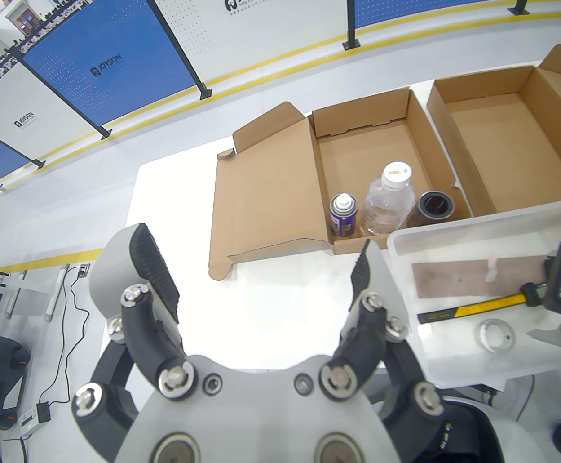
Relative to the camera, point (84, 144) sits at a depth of 250.7cm.
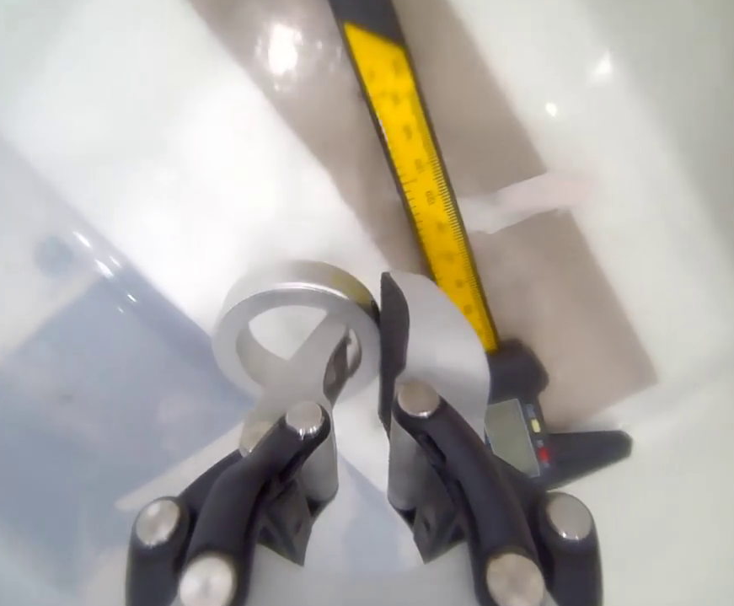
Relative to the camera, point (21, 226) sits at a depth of 14.8cm.
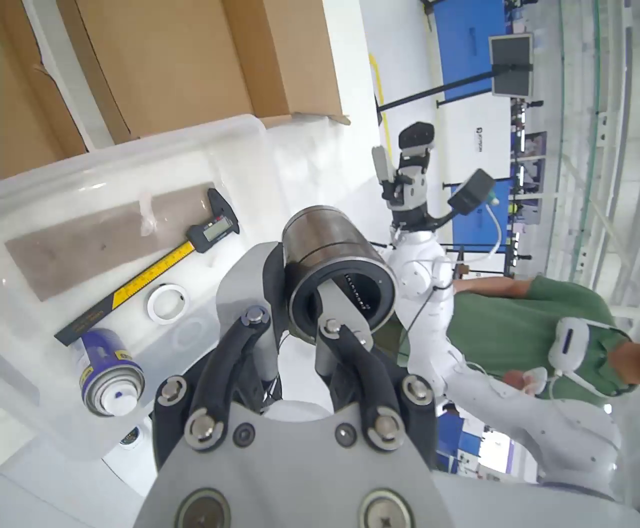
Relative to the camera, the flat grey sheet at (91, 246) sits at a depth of 22.9cm.
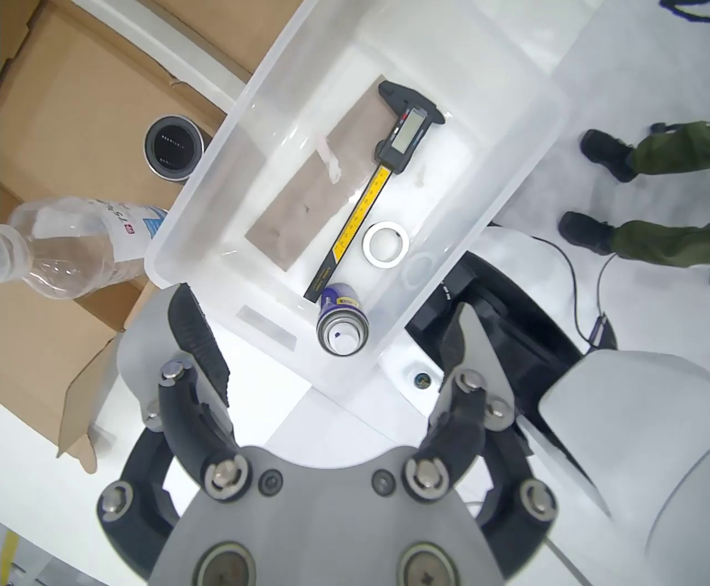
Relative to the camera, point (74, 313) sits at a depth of 24.0cm.
